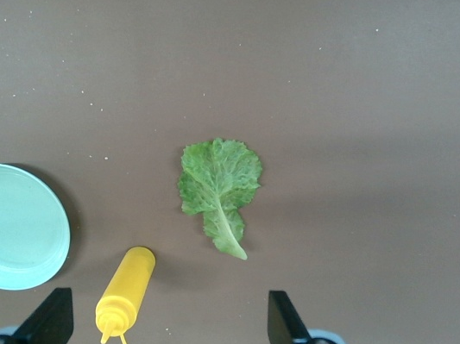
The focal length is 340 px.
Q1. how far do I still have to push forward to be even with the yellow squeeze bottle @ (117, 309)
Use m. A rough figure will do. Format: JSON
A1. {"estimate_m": 0.19}

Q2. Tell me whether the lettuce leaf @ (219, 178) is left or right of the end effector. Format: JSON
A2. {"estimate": "right"}

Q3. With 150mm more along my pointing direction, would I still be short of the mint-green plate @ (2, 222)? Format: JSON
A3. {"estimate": true}

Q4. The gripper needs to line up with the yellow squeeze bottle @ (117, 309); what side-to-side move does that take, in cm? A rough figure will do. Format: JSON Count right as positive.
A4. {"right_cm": -7}

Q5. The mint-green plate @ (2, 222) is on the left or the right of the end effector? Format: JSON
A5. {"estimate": "left"}

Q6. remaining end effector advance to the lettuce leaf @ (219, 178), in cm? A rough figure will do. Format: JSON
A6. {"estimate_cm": 29}

